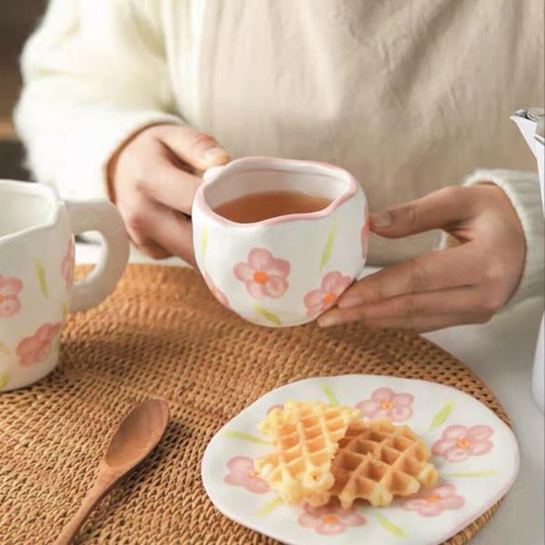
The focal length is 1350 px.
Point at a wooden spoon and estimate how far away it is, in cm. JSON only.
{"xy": [122, 456], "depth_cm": 70.8}
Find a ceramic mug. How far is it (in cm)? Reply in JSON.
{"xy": [282, 242], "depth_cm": 68.6}
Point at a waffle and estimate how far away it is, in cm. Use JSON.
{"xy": [380, 463], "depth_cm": 67.8}
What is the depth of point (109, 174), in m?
0.889
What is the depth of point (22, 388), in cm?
77.4
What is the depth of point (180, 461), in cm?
71.4
